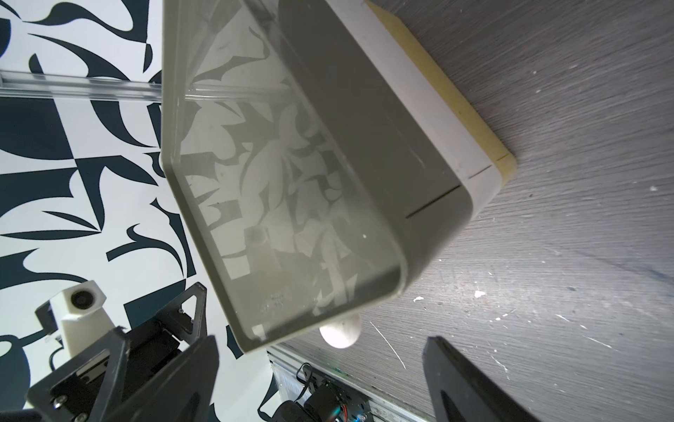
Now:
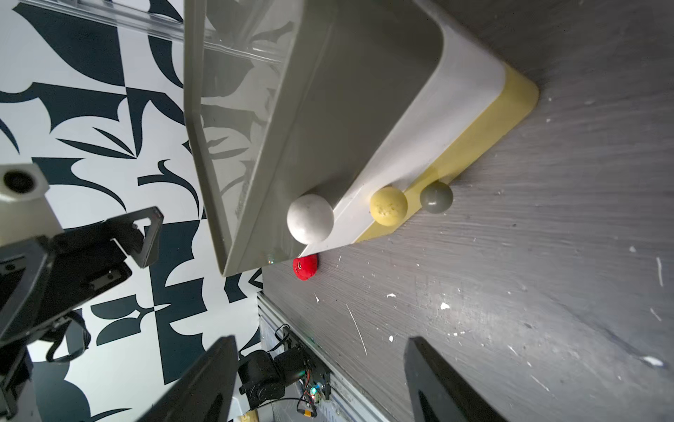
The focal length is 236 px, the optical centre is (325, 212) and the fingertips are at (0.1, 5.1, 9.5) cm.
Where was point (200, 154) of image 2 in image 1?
[187, 205]
